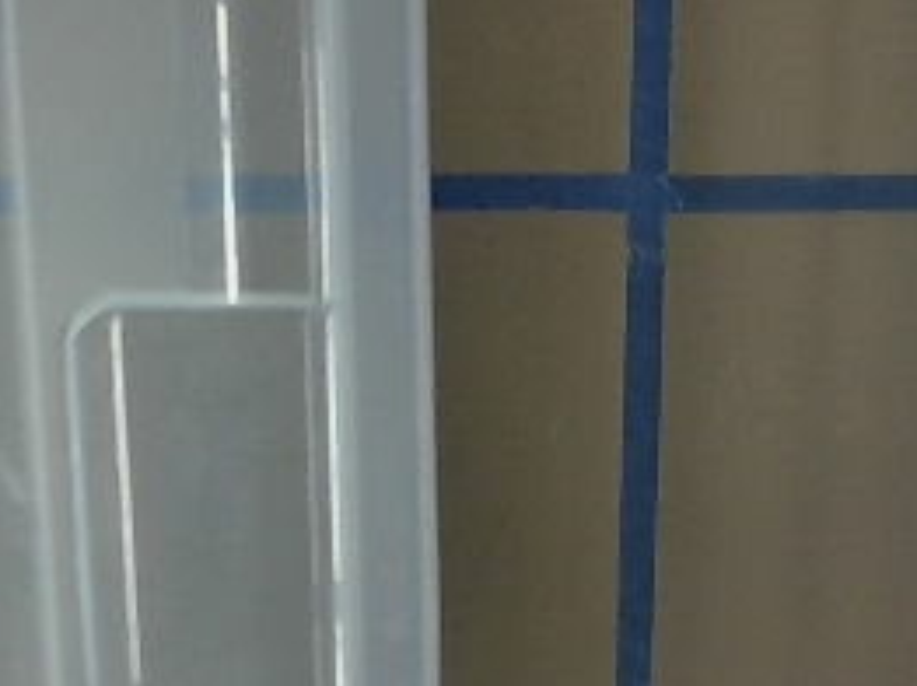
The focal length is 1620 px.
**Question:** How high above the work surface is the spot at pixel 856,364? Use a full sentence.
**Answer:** The spot at pixel 856,364 is 0.0 centimetres above the work surface.

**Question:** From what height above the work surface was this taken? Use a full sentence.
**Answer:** The camera is 41.3 centimetres above the work surface.

